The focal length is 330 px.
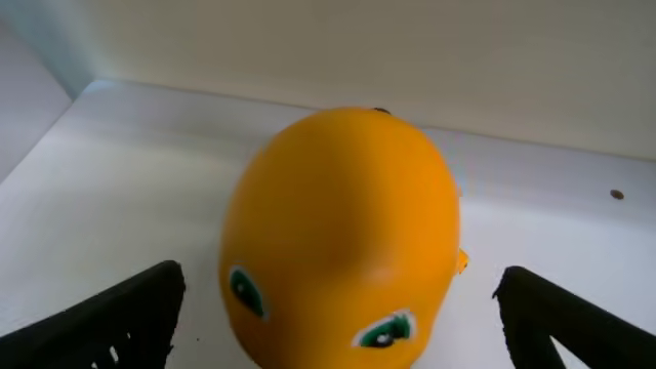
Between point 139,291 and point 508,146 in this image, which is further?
point 508,146

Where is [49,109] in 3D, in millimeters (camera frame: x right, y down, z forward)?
(-202, -57, 246)

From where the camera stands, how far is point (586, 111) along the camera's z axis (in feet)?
0.658

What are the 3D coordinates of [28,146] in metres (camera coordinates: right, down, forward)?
(-0.207, -0.028, 0.233)

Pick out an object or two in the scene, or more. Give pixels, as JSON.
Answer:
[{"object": "orange duck toy", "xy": [343, 214]}]

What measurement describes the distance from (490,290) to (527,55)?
130mm

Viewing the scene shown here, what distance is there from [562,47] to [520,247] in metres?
0.111

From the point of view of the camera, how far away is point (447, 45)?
18.7 centimetres

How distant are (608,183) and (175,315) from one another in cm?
26.3

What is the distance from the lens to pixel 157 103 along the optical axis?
0.840 feet

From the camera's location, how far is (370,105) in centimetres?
23.5

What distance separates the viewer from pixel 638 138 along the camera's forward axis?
0.692 feet

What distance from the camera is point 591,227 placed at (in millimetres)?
199

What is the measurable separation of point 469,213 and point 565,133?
0.291 ft

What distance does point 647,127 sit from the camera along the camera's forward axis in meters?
0.202

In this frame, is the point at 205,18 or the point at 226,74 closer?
the point at 205,18

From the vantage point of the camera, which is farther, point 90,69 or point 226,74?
point 90,69

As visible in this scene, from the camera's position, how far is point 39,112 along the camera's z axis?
23.9 cm
